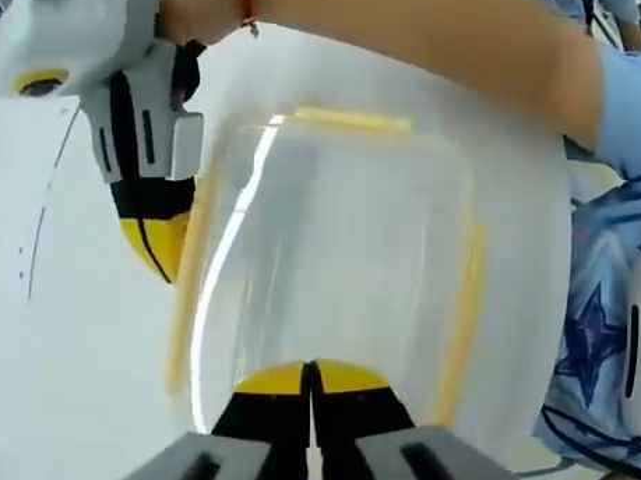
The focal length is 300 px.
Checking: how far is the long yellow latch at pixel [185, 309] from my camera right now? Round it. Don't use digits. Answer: Eight inches.
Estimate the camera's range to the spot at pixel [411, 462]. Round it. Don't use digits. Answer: Two inches.
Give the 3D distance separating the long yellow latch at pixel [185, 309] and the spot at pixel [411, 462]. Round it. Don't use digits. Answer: Eight inches.
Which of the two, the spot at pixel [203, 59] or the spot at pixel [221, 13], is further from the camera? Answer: The spot at pixel [203, 59].
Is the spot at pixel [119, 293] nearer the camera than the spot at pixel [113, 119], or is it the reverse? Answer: The spot at pixel [113, 119].
